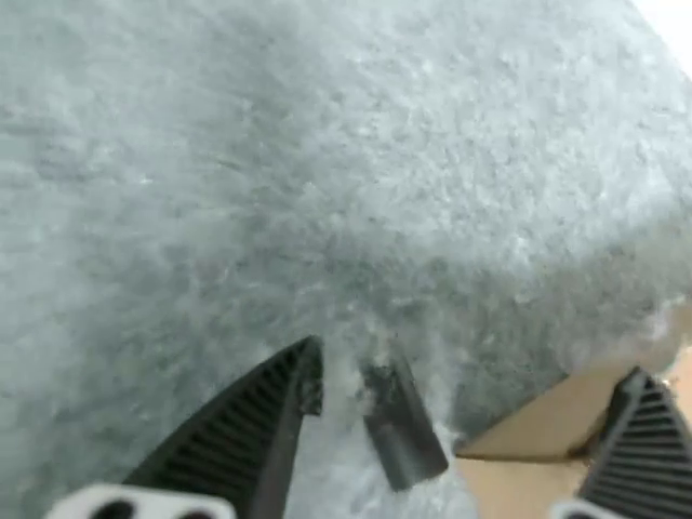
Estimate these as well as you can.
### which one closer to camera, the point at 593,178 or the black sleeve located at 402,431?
black sleeve located at 402,431

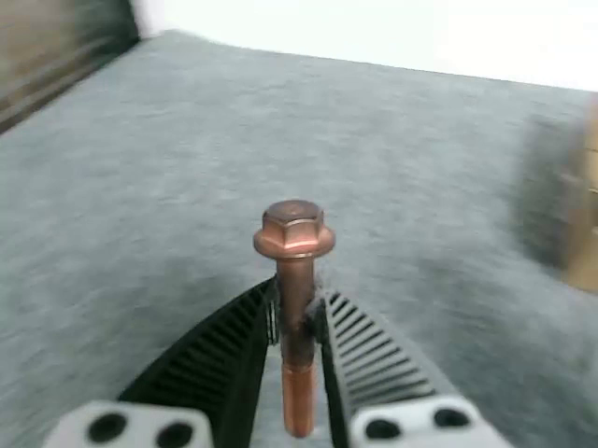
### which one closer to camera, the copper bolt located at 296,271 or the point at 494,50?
copper bolt located at 296,271

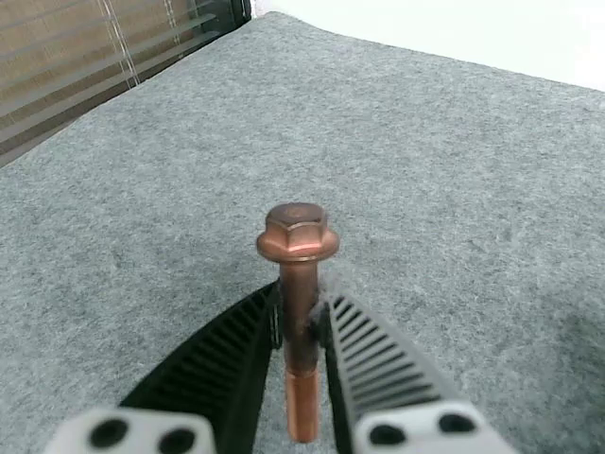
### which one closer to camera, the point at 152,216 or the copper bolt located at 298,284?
copper bolt located at 298,284

